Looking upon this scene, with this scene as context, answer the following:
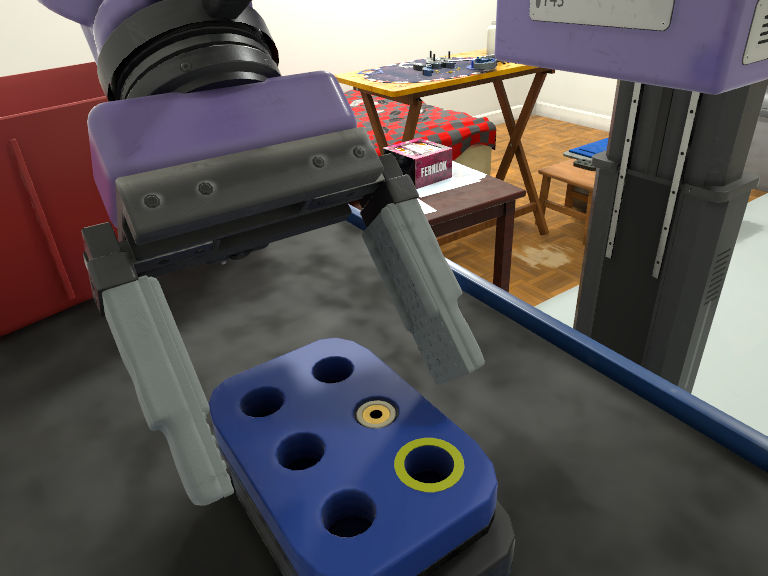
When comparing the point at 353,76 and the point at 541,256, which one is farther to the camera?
the point at 541,256

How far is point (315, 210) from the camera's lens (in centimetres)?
23.5

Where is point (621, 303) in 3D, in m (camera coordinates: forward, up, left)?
(1.021, -0.028, -0.422)

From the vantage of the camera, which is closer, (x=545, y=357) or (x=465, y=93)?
(x=545, y=357)

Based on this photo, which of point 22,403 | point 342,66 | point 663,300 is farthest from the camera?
point 342,66

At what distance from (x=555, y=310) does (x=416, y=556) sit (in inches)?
78.36

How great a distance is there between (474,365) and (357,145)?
0.097 m

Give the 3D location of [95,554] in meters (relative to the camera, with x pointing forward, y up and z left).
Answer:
(0.221, -0.102, 0.111)

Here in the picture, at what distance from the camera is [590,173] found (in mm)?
2494

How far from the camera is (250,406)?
24.7 centimetres

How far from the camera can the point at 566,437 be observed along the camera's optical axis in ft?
0.859

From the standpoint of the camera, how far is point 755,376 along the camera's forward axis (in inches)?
67.72

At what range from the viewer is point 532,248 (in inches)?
98.22

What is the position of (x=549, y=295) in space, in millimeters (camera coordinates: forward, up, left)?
(2161, -28, -622)

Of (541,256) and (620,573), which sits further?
(541,256)

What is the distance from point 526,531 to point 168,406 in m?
0.141

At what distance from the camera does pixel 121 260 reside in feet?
0.601

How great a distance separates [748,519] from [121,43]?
29.1cm

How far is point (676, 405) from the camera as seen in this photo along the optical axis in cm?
26.8

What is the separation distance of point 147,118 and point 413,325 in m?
0.128

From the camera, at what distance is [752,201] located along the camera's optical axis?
2817 mm

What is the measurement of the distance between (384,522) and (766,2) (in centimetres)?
65.5

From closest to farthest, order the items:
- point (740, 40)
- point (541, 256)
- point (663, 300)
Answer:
point (740, 40)
point (663, 300)
point (541, 256)
